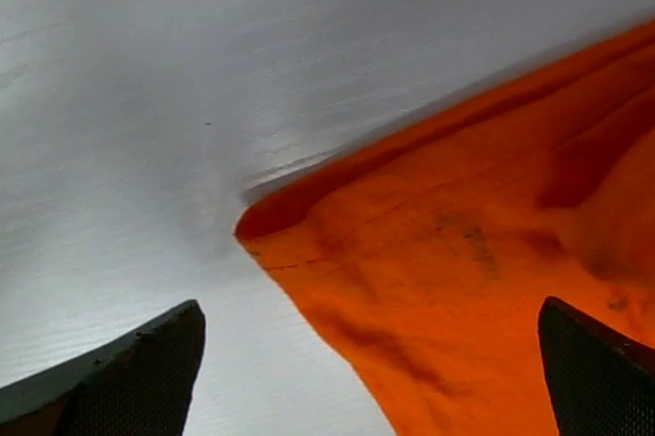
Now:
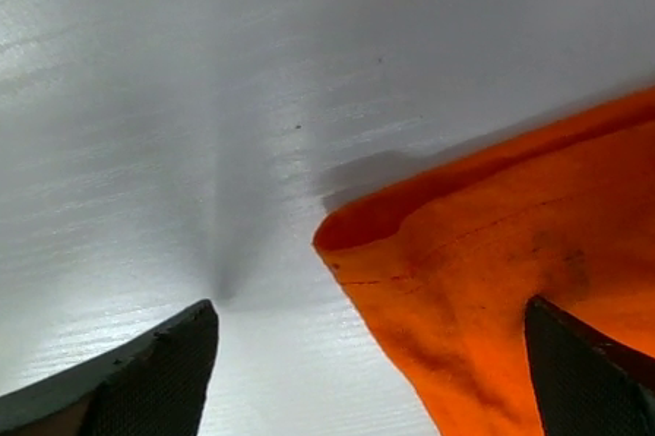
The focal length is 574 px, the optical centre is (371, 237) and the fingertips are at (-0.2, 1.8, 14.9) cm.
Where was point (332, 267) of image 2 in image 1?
[254, 254]
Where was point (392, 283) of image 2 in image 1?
[309, 266]
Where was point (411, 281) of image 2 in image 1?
[327, 264]
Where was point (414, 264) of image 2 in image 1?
[327, 248]
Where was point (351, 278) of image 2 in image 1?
[272, 264]
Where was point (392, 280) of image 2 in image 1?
[309, 263]
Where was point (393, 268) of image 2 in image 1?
[308, 252]
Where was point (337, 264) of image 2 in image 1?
[257, 251]
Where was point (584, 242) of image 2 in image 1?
[480, 220]
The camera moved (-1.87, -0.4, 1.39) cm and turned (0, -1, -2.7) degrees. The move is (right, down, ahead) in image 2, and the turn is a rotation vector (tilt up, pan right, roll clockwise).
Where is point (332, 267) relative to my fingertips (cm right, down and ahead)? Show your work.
Same point in image 1: (254, 254)
Lens distortion: small
Without the rotation = (254, 254) rotated by (0, 1, 2.7) degrees = (264, 249)
Parallax in x = 264 - 332 = -68 px
Pixels from centre = 264 - 371 = -107 px
Depth = (focal length × move right - pixels from centre × move ahead) / parallax = (574 × (-1.87) - (-107) × 1.39) / (-68) = (-1073.38 - (-148.73)) / (-68) = -924.65 / (-68) = 13.6 cm
Right of the camera = (x - centre x) × depth / focal length = (332 - 371) × 13.6 / 574 = -0.9 cm
Down from the camera = (y - centre y) × depth / focal length = (267 - 237) × 13.6 / 574 = 0.7 cm
From the fingertips = (right, down, depth) - fingertips = (-0.9, 0.7, 13.6) - (-0.2, 1.8, 14.9) = (-0.7, -1.1, -1.3) cm
If I closed now, would that point be between the fingertips? no
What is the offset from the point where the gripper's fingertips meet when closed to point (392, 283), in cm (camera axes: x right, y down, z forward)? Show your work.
Same point in image 1: (309, 266)
Lens distortion: small
Without the rotation = (309, 266) rotated by (0, 1, 2.7) degrees = (318, 263)
Parallax in x = 318 - 392 = -74 px
Pixels from centre = 318 - 371 = -53 px
Depth = (focal length × move right - pixels from centre × move ahead) / parallax = (574 × (-1.87) - (-53) × 1.39) / (-74) = (-1073.38 - (-73.67)) / (-74) = -999.71 / (-74) = 13.5 cm
Right of the camera = (x - centre x) × depth / focal length = (392 - 371) × 13.5 / 574 = 0.5 cm
Down from the camera = (y - centre y) × depth / focal length = (283 - 237) × 13.5 / 574 = 1.1 cm
From the fingertips = (right, down, depth) - fingertips = (0.5, 1.1, 13.5) - (-0.2, 1.8, 14.9) = (0.7, -0.7, -1.4) cm
If I closed now, would that point be between the fingertips? maybe
